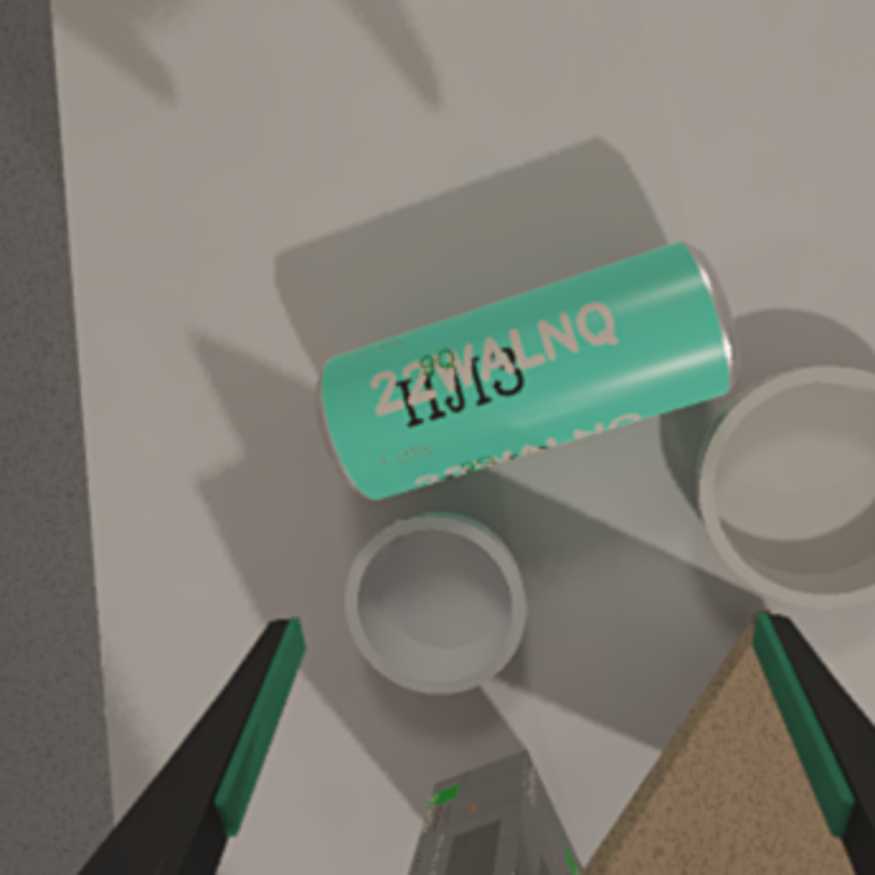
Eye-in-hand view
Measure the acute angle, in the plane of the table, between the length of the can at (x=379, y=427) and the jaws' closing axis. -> Approximately 17°.
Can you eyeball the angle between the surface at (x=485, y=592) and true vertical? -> Approximately 90°.
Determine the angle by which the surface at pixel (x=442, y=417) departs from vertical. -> Approximately 81°.
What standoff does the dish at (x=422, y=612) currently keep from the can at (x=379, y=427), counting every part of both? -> Approximately 0.4 inches.
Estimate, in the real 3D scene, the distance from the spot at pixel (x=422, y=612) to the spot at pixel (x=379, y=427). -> Approximately 3.7 inches.
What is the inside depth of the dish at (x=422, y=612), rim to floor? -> Approximately 0.7 inches.
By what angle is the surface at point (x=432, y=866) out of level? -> Approximately 90°.
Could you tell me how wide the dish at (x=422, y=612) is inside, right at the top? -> Approximately 2.3 inches.
